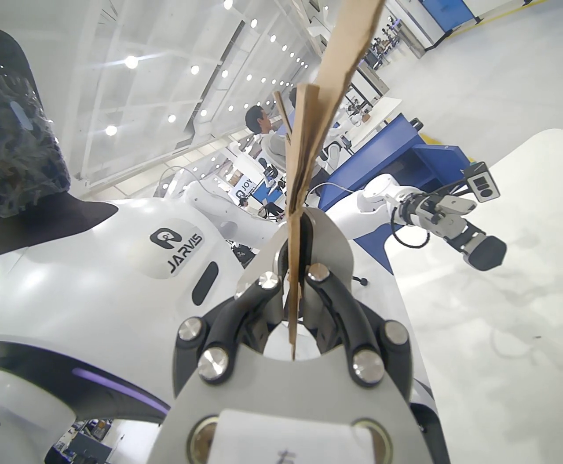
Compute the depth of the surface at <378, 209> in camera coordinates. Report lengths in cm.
47.0
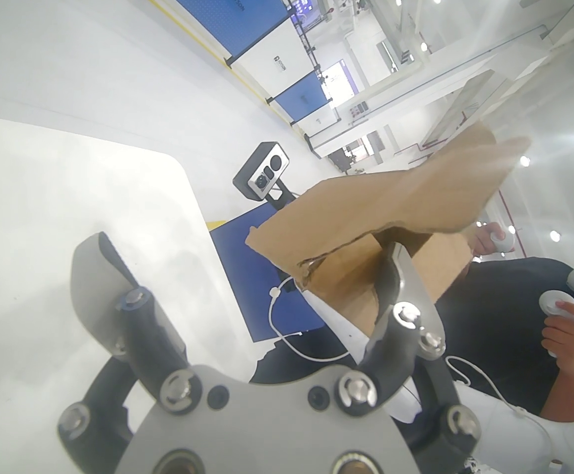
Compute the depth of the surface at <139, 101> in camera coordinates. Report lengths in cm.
151.5
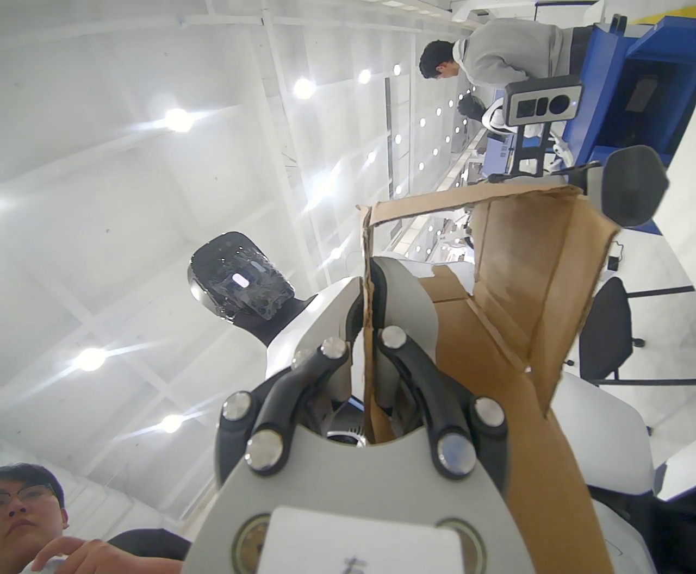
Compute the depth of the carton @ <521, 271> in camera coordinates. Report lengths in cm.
14.7
